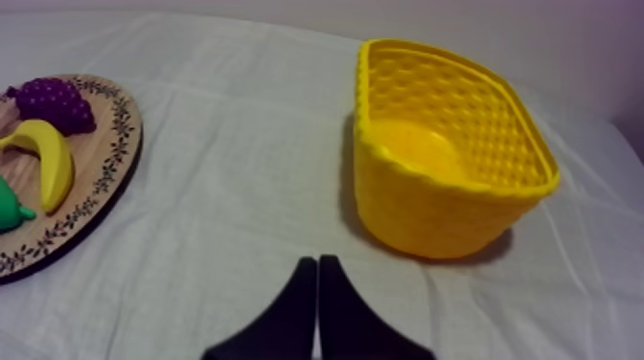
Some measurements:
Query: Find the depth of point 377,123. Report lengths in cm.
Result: 42.8 centimeters
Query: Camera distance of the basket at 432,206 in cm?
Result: 25.2 centimeters
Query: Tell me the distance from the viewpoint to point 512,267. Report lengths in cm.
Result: 32.2 centimeters
